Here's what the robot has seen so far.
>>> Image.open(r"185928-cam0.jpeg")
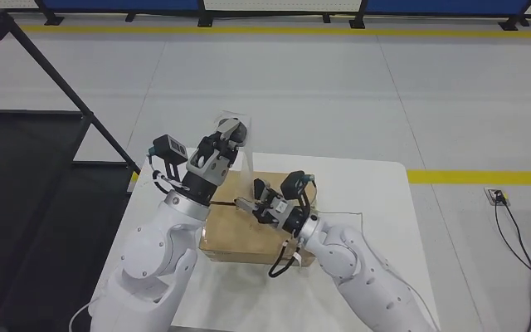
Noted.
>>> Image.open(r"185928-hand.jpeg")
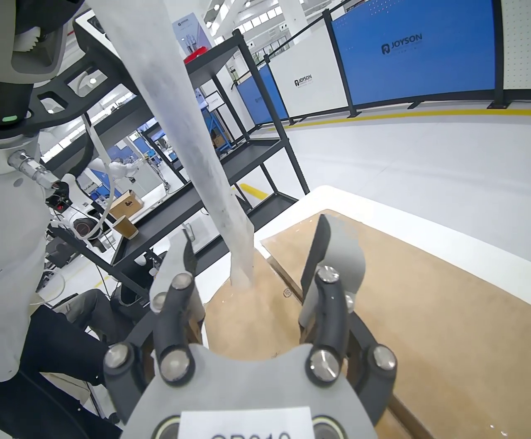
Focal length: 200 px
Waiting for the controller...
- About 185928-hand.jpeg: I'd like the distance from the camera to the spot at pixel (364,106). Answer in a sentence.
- It's roughly 257.2 centimeters from the lens.
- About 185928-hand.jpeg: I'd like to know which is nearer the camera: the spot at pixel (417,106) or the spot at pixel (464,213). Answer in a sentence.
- The spot at pixel (464,213) is nearer the lens.
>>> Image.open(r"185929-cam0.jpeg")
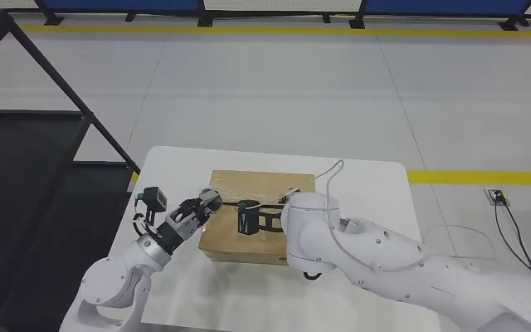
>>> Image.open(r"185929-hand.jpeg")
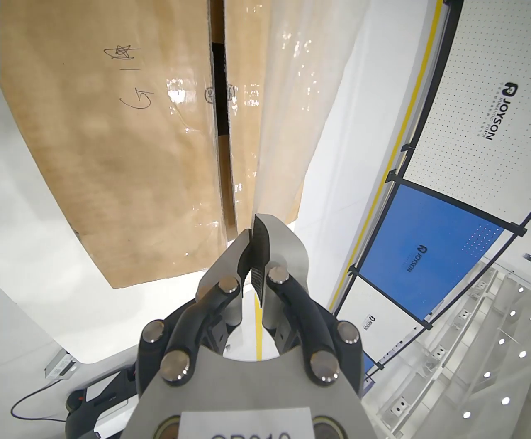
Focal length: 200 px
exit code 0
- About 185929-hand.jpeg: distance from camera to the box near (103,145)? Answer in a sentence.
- The depth is 12.9 centimeters.
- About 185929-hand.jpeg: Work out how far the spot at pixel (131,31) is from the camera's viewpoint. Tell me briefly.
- 10.4 centimeters or so.
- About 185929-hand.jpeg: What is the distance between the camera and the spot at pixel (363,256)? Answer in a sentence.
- It's about 273.6 centimeters away.
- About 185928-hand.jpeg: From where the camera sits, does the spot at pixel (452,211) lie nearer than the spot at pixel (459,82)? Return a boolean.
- True
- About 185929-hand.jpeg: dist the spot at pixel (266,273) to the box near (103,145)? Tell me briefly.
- Roughly 13.6 centimeters in a straight line.
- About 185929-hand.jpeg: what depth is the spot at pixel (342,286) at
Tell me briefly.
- Estimated at 312.4 centimeters.
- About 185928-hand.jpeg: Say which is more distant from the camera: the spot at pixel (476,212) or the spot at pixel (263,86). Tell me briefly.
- Farther: the spot at pixel (476,212)
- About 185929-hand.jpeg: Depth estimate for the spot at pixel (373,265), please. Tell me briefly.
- Around 261.4 centimeters.
